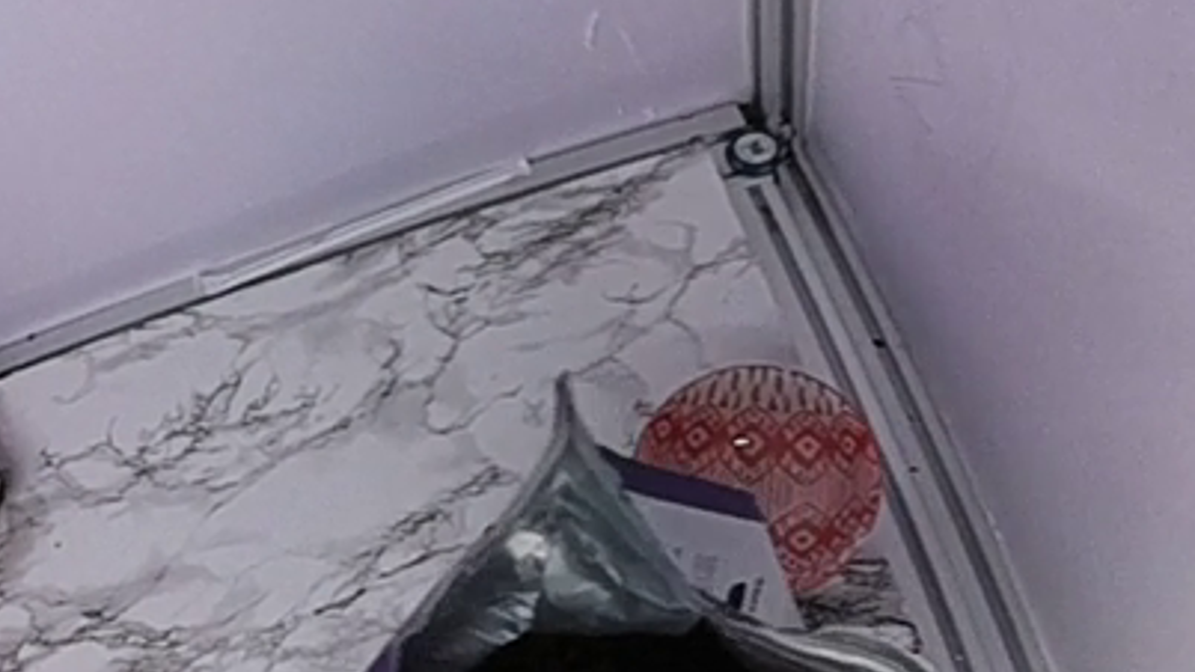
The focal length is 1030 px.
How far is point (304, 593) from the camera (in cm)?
53.4
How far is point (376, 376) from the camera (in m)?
0.594
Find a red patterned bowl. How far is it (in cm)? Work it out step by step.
Pixel: (771, 432)
Edges: (690, 384), (864, 533)
Size in the image = sqrt((864 - 690)^2 + (533 - 384)^2) = 229 px
Real size: about 11.0 cm
Distance = focal length * real size / size in the image = 1030 * 11.0 / 229 = 49.5 cm
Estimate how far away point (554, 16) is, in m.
0.570
